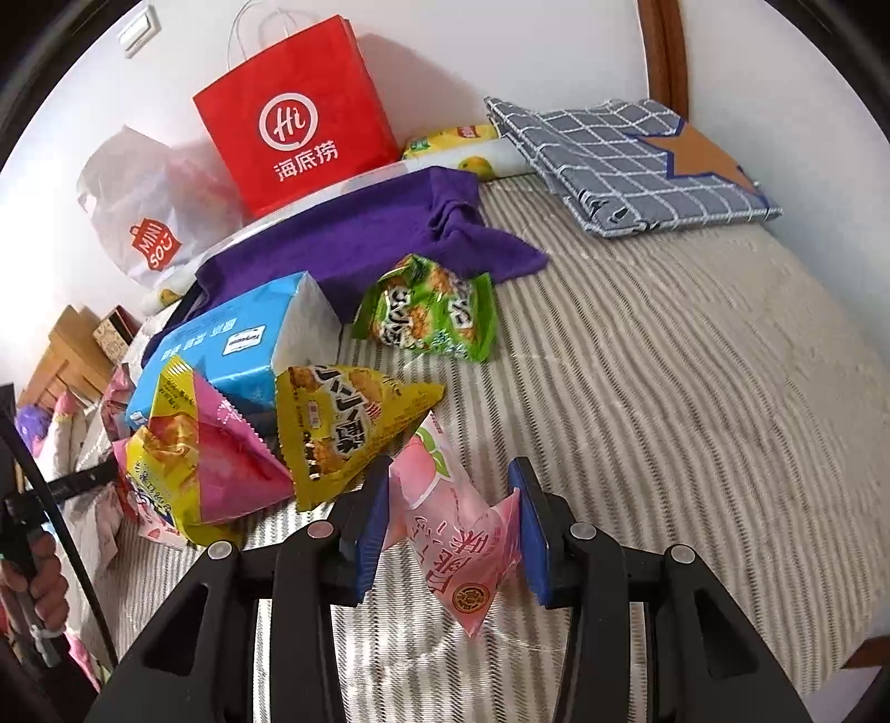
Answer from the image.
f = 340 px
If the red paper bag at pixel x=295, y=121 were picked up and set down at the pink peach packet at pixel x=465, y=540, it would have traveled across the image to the right.
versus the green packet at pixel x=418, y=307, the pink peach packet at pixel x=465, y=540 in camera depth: closer
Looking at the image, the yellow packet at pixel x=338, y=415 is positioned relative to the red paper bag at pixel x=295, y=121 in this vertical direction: down.
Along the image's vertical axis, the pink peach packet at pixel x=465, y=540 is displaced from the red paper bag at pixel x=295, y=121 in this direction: down.
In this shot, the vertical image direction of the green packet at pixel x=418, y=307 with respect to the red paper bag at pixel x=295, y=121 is down.
